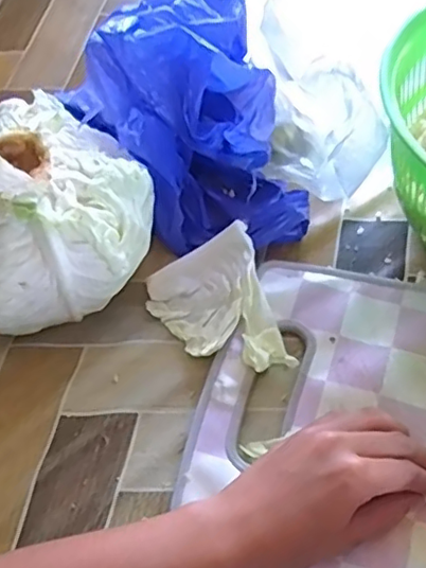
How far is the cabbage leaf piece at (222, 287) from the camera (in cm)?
43.5
